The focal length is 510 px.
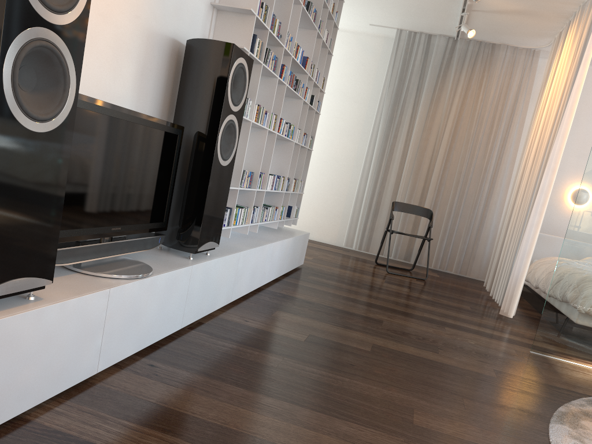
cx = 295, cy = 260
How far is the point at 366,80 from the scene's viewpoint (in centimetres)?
667

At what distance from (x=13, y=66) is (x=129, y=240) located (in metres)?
0.98

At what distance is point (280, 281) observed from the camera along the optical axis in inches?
156

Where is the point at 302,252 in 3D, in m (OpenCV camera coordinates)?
(0.06, -0.07, 4.66)

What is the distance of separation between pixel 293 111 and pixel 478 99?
310 centimetres

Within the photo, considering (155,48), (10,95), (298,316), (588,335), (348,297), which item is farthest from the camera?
(348,297)

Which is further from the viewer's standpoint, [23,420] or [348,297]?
[348,297]

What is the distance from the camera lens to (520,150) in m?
6.33

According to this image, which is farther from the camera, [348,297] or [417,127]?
[417,127]

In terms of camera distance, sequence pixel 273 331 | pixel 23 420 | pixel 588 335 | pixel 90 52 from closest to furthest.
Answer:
pixel 23 420, pixel 90 52, pixel 273 331, pixel 588 335

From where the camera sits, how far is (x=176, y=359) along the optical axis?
2.08 metres

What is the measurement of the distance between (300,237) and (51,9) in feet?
10.9

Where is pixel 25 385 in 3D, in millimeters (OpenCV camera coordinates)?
(-749, 348, 1417)

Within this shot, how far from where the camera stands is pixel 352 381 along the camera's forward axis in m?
2.24

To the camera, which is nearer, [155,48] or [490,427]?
[490,427]

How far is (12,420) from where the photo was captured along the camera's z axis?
1424mm

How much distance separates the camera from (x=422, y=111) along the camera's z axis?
6.20m

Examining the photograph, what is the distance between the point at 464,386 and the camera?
8.16 ft

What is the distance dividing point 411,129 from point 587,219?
3327mm

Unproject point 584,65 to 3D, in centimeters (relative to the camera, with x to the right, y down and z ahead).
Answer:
(221, -150, 392)

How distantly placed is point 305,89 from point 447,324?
2.07 metres

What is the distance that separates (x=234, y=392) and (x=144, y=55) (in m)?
1.46

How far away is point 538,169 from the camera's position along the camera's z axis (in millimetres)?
4460
